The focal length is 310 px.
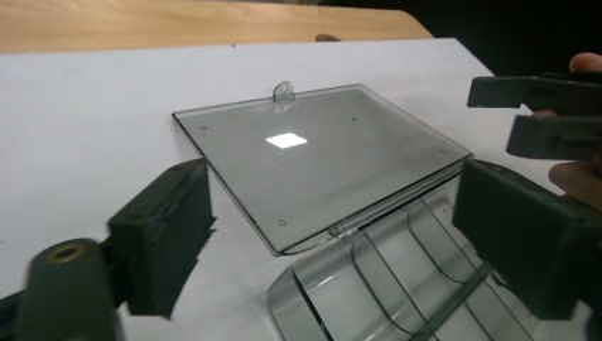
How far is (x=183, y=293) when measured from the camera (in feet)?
0.48

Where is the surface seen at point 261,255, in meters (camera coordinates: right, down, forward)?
(-0.021, 0.047, 0.171)

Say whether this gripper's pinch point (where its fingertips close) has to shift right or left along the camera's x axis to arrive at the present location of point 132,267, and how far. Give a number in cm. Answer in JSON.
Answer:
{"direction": "left", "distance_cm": 4.2}

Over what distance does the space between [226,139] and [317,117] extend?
0.08 m

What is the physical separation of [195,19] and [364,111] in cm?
19.0

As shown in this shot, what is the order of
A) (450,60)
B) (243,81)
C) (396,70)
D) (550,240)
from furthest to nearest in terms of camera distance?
(450,60) > (396,70) > (243,81) > (550,240)

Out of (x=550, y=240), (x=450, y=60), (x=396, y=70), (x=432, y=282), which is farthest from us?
(x=450, y=60)

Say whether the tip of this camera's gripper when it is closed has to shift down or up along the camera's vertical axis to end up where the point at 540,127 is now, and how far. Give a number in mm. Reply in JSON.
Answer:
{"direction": "up", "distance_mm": 28}

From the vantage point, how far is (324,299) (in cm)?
16.7

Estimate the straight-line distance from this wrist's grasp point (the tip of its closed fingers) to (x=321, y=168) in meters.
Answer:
0.11

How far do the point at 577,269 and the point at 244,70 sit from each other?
0.789 feet

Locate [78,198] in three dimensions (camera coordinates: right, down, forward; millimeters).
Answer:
(-110, 14, 152)

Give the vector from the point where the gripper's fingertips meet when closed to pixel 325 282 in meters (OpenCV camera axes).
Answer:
(0.004, 0.057, 0.061)

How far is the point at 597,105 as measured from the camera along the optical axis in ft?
0.66

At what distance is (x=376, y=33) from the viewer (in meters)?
0.44

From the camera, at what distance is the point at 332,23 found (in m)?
0.41

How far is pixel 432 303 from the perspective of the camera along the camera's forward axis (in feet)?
0.62

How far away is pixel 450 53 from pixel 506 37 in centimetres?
53.5

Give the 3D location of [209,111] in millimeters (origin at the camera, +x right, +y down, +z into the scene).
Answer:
(-63, -41, 216)

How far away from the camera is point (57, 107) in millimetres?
175

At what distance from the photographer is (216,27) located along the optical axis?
12.17 inches

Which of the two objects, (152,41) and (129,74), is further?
(152,41)

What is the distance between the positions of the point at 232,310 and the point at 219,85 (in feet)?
0.52

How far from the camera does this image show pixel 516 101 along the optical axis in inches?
9.56

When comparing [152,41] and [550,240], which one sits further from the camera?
[152,41]

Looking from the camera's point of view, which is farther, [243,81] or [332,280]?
[243,81]

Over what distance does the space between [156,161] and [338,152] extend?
0.425 ft
